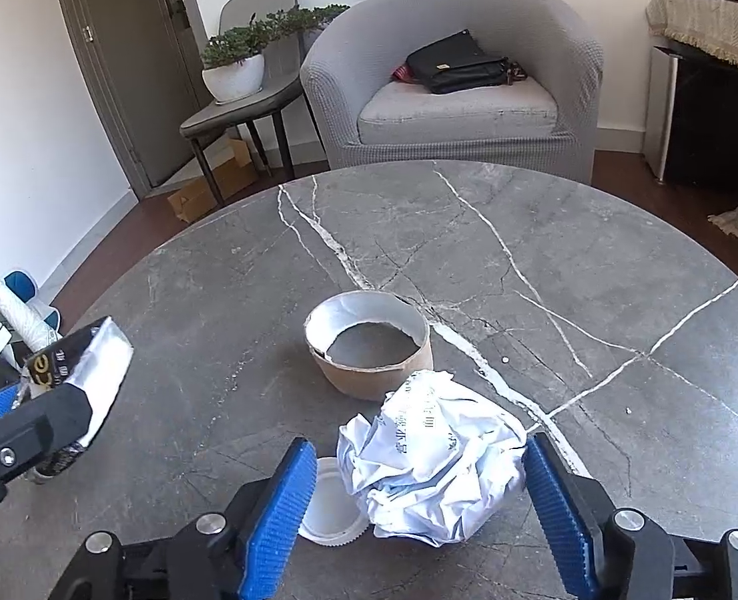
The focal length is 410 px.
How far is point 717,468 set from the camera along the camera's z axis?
3.87 inches

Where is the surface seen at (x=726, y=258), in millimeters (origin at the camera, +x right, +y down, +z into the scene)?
(981, -144, 815)

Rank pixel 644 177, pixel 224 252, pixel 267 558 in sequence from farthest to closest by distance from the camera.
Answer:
pixel 644 177
pixel 224 252
pixel 267 558

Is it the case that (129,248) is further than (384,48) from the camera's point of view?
Yes

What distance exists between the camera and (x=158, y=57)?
198.2 cm

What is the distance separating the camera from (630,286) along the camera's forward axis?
0.567 feet

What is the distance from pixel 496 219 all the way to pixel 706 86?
1.27 metres

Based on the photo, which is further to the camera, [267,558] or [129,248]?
[129,248]

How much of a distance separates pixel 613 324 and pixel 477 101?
2.879 ft

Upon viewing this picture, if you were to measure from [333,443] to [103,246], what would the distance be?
2.21m

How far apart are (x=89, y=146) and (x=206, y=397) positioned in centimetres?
233.0

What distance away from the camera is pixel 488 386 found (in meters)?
0.15

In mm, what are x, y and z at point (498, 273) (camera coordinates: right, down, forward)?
(65, -14, 200)

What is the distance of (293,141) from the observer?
5.571 ft

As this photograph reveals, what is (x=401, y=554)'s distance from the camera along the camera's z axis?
114 mm

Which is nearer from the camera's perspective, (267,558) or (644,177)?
(267,558)

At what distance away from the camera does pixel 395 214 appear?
26.2cm

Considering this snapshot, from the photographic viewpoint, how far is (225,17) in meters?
1.27

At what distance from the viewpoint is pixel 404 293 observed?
204 mm

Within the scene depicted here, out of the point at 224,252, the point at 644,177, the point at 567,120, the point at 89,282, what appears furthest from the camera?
the point at 89,282

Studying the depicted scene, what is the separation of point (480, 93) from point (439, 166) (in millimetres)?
781

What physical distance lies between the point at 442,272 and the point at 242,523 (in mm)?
162

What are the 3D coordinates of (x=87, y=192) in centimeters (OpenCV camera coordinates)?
(-155.0, -60.7, 179.4)
